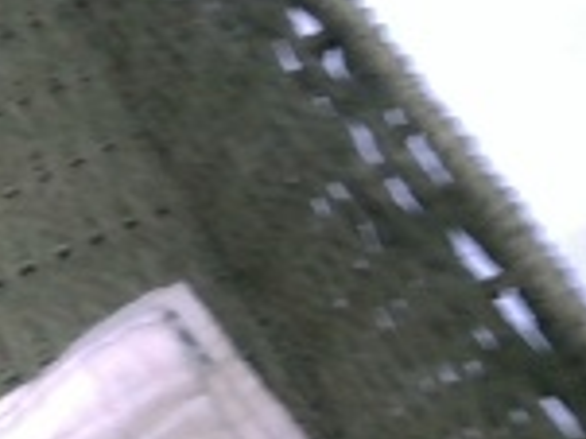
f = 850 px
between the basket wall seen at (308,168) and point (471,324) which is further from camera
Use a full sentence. Checking the basket wall seen at (308,168) against point (471,324), the farther from the camera turns out to be the basket wall seen at (308,168).
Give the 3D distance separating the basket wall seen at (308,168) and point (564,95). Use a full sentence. The actual distance between the basket wall seen at (308,168) and point (564,95) is close to 15.4 centimetres.
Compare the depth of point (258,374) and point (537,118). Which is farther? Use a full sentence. Seen from the camera, of point (258,374) and point (537,118) the further one is point (537,118).
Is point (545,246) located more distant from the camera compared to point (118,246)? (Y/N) N
